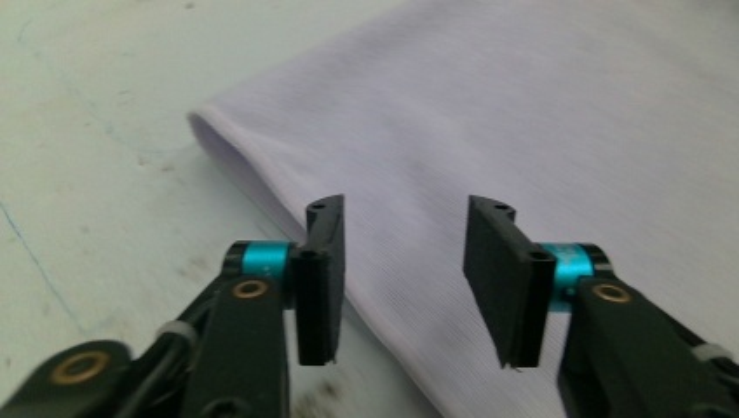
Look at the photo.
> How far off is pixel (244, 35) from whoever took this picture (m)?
0.234 meters
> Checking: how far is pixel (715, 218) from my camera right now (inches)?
6.5 inches
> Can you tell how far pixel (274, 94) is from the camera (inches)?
7.5 inches
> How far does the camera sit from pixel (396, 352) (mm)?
132 millimeters
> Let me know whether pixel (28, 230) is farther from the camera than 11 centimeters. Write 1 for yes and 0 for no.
1
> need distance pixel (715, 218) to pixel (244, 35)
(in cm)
26.5 centimeters
